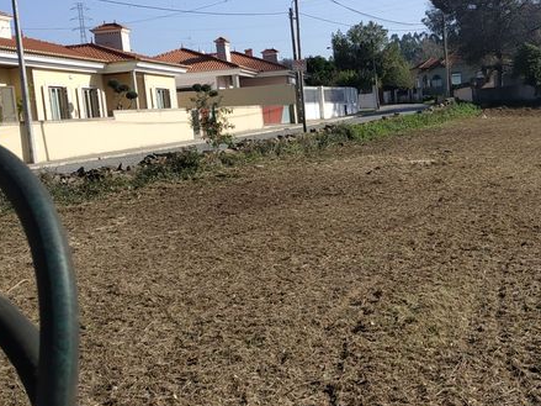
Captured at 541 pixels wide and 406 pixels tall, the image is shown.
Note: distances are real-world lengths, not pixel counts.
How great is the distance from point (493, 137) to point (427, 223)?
634 inches

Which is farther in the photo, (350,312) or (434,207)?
(434,207)

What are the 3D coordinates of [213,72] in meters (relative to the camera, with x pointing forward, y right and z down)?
(53.54, -3.75, -8.92)

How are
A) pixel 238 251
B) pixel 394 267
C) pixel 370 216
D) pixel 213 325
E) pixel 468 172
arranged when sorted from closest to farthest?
1. pixel 213 325
2. pixel 394 267
3. pixel 238 251
4. pixel 370 216
5. pixel 468 172

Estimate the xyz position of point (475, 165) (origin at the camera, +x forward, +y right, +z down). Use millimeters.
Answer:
(16181, 4399, -795)

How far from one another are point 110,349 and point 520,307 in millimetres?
2970

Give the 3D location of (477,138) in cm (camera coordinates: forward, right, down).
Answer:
(2434, 670, -208)

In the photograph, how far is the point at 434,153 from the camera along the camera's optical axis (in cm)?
1991

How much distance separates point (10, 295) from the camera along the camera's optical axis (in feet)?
24.5

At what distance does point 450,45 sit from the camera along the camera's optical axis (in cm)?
6760

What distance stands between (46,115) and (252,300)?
25731 millimetres

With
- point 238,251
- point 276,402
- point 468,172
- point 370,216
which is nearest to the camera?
point 276,402

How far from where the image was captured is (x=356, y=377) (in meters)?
4.60

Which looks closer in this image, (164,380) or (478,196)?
(164,380)

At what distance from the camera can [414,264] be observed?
7.39m

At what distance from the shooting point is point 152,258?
8.63 m

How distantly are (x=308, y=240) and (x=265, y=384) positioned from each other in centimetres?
449

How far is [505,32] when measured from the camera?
6061 centimetres

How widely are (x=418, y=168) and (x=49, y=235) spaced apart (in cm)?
1562

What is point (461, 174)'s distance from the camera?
48.3ft

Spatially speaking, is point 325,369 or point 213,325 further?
point 213,325

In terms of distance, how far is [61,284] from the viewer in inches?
48.0

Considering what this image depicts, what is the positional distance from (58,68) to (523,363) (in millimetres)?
29489
